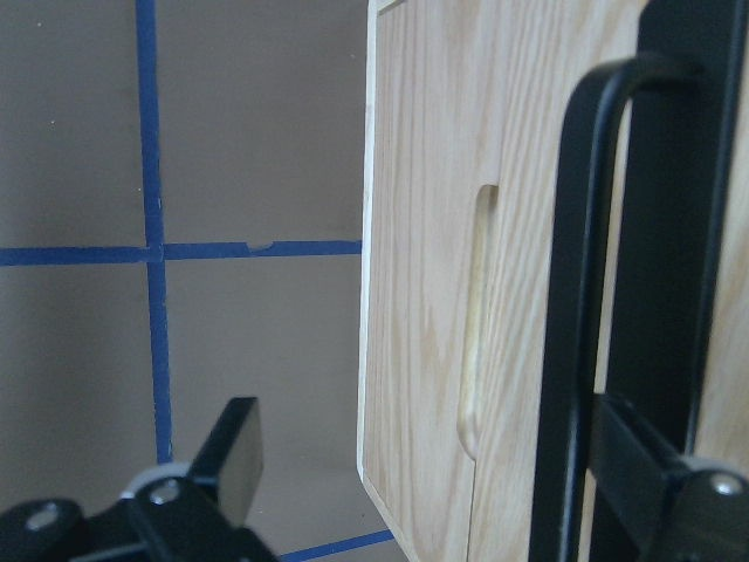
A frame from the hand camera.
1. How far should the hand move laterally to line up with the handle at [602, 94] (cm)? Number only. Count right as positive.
3.9
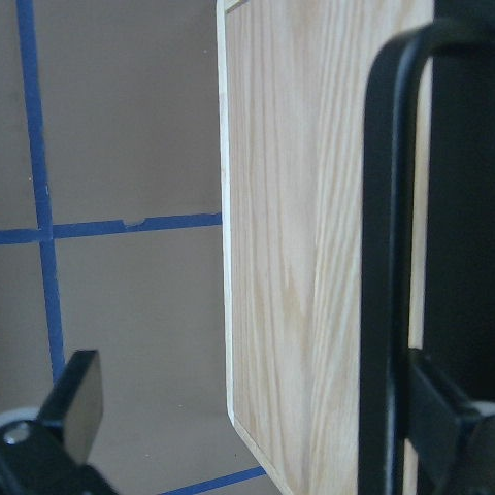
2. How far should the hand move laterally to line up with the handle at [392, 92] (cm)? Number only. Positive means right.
3.6
